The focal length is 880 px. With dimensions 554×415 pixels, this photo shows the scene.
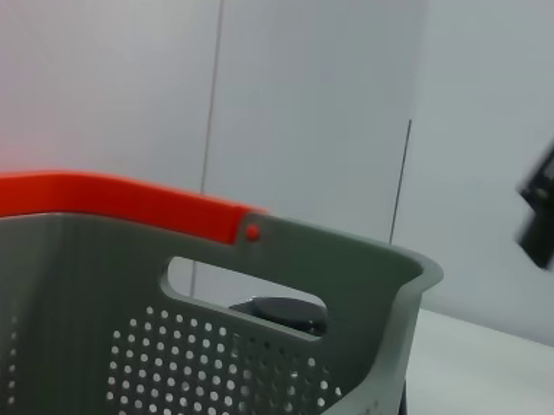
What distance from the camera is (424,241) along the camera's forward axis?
39.51 inches

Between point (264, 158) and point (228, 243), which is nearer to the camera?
point (228, 243)

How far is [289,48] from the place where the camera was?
2.445ft

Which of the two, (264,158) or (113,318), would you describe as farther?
(264,158)

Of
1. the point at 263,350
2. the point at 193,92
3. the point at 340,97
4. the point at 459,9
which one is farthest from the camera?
the point at 459,9

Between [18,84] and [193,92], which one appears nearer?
[18,84]

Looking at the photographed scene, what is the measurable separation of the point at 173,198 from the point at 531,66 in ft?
1.755

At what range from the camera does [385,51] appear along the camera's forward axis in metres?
0.901

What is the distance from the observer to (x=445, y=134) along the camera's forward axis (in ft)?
3.202

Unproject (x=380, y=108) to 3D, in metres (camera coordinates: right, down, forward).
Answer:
(0.109, -0.104, 0.926)

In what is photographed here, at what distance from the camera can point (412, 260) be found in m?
0.437

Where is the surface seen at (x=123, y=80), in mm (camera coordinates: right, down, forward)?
(-99, -82, 586)

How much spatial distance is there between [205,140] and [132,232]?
0.163m

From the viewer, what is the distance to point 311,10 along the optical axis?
0.761 meters

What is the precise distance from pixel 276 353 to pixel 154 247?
9.7 cm

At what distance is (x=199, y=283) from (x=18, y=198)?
23.9 centimetres

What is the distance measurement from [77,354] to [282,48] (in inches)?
12.59

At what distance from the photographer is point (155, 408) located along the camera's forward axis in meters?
0.537

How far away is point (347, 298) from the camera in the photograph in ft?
1.535

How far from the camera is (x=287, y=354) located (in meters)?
0.491

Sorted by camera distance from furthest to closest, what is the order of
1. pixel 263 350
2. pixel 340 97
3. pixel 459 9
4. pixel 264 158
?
1. pixel 459 9
2. pixel 340 97
3. pixel 264 158
4. pixel 263 350

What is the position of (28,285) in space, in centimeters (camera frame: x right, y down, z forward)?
(-14.4, 4.5, 52.2)

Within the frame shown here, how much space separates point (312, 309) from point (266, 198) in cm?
22.6
